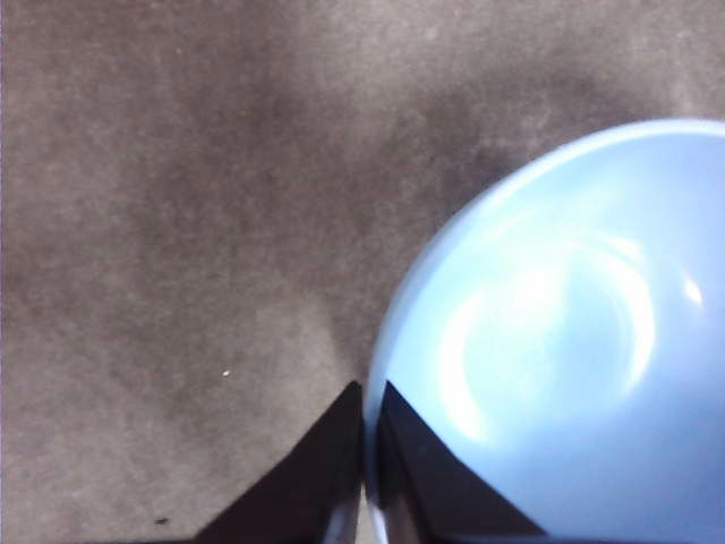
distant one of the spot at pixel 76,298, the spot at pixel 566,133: spot at pixel 566,133
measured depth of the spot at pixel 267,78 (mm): 150
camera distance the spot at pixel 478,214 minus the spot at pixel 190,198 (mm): -47
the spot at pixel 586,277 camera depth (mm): 153
